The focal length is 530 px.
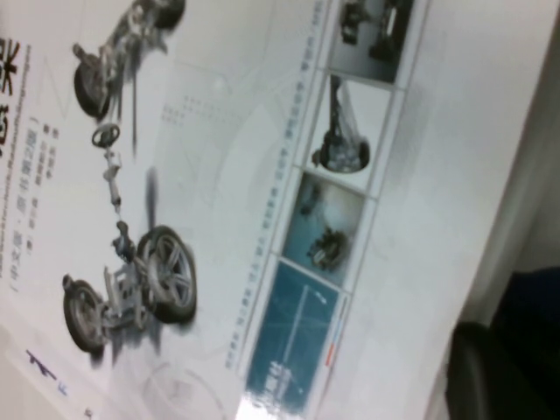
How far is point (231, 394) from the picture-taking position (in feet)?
0.473

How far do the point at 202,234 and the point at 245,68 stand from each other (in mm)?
46

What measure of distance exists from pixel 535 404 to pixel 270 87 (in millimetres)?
89

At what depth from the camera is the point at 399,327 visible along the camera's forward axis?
0.114 meters

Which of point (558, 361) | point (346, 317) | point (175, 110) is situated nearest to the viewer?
point (558, 361)

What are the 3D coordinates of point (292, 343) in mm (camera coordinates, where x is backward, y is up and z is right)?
(-131, -30, 4)

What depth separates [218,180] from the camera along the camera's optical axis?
14.3 centimetres

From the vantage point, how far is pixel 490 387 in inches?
3.50

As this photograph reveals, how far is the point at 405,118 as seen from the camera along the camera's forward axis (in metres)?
0.111

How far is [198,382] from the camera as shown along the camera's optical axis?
0.152m

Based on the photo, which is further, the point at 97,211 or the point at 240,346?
the point at 97,211

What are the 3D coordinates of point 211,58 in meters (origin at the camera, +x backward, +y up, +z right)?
(-0.143, 0.044, -0.018)

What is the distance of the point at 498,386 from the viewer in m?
0.089

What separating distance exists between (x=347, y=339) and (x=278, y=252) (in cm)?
2.7

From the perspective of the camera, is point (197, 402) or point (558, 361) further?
point (197, 402)

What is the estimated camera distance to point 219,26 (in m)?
0.140

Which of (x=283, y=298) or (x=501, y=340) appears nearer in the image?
(x=501, y=340)

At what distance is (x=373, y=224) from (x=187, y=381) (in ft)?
0.249

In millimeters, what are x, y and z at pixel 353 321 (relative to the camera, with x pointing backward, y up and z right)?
(-121, -23, 17)

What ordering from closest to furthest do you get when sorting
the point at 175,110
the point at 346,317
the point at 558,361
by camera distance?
the point at 558,361 → the point at 346,317 → the point at 175,110

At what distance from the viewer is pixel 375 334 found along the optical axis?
0.118 m

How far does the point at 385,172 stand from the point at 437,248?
19 mm

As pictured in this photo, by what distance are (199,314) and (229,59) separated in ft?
0.230
